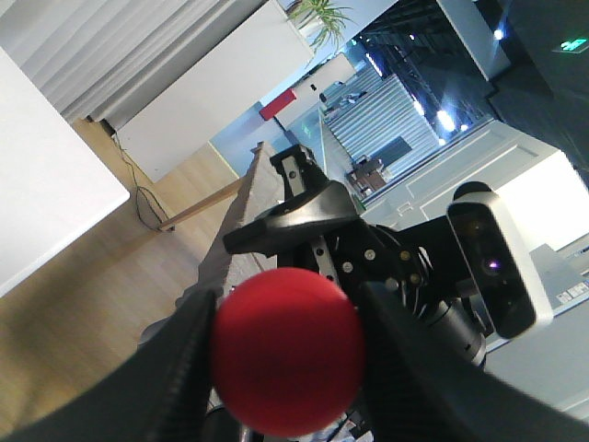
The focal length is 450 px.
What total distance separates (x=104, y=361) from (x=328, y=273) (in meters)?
1.640

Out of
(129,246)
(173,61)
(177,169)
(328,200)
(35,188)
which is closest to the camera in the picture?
(328,200)

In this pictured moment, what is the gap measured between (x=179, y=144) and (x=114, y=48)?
908mm

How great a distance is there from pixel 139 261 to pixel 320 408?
215.3 cm

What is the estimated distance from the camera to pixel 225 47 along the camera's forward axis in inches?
91.28

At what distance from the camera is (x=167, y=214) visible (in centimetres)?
256.7

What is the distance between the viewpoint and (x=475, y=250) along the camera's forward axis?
0.251 meters

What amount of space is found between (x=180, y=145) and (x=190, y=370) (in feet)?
8.432

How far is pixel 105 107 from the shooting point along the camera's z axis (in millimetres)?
2440

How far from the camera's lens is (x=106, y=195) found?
0.841 m

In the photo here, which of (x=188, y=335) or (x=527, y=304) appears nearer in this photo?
(x=188, y=335)

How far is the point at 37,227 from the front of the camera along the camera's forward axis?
0.654 m

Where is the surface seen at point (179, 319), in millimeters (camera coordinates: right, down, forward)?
(-25, 25, 96)

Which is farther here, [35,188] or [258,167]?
[258,167]

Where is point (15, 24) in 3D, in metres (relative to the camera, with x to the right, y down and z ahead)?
(-0.626, -0.395, 1.018)

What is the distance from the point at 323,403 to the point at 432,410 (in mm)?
31

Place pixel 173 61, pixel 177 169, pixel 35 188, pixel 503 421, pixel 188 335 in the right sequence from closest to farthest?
pixel 503 421
pixel 188 335
pixel 35 188
pixel 173 61
pixel 177 169

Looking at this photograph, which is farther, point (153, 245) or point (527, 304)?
point (153, 245)

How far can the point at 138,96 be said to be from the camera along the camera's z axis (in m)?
2.486

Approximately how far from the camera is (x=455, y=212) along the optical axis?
262 millimetres

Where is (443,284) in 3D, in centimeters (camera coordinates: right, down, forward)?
(8.1, 4.6, 24.9)

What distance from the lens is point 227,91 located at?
241.3 centimetres

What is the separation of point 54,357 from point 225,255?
757mm
